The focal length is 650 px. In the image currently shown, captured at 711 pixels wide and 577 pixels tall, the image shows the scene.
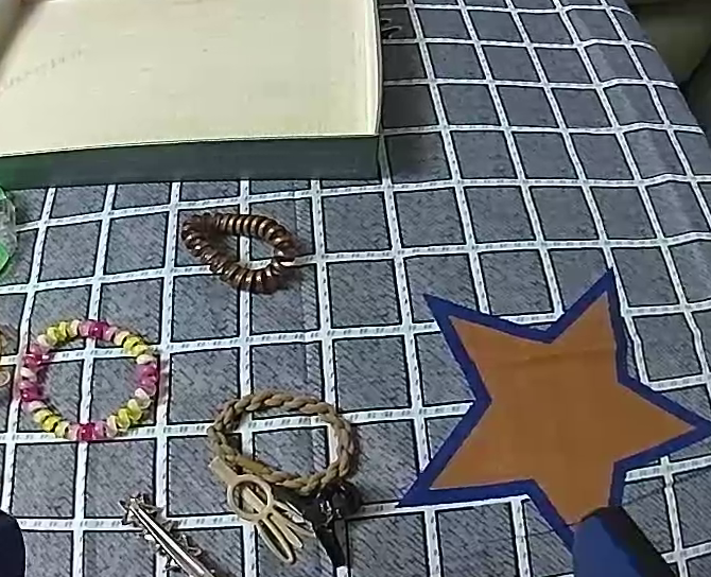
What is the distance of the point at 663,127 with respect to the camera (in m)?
0.39

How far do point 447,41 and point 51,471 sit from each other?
0.36 m

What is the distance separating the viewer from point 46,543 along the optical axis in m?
0.26

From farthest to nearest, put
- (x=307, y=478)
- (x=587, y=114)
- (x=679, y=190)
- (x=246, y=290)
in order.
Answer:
1. (x=587, y=114)
2. (x=679, y=190)
3. (x=246, y=290)
4. (x=307, y=478)

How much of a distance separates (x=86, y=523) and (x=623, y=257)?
306 mm

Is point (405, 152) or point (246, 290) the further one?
point (405, 152)

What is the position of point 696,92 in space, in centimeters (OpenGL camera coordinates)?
(56.7, 32.7, -94.2)

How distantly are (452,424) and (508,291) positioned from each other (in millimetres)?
78

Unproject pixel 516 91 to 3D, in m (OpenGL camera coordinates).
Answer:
(0.105, 0.128, -0.403)

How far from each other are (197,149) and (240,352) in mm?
112

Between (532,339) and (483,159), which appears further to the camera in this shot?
(483,159)

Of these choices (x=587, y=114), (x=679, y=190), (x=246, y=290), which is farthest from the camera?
(x=587, y=114)

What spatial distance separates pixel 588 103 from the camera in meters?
0.41

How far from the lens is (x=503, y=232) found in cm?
34.4

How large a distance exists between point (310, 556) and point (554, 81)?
33.4 cm

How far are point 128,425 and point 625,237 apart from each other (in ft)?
0.92

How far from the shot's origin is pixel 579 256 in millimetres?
340

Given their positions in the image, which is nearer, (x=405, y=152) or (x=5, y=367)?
(x=5, y=367)

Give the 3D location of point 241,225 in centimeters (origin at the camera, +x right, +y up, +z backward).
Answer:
(-5.8, 3.3, -33.1)

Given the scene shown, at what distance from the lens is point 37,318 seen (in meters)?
0.31

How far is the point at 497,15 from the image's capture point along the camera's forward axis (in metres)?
0.45

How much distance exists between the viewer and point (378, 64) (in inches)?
14.43

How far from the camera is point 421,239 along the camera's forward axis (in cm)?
34.1
